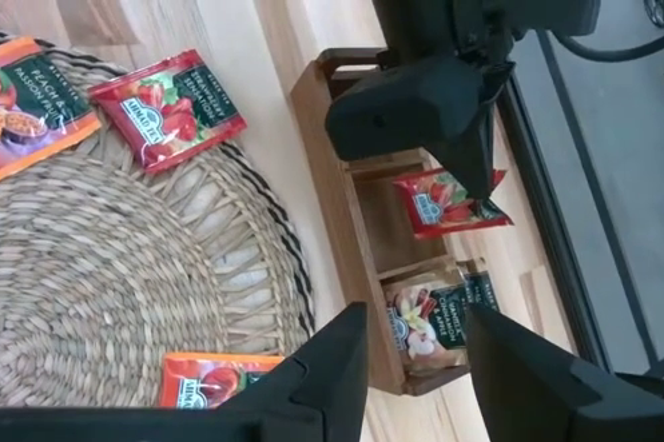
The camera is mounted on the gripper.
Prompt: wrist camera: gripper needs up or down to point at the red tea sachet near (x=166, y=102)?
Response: up

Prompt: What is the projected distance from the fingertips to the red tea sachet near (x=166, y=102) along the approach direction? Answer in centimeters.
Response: 20.4 cm

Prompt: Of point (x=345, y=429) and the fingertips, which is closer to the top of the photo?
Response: the fingertips

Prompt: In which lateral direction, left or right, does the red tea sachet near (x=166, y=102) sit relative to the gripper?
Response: left

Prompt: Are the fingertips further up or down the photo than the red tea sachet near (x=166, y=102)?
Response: down

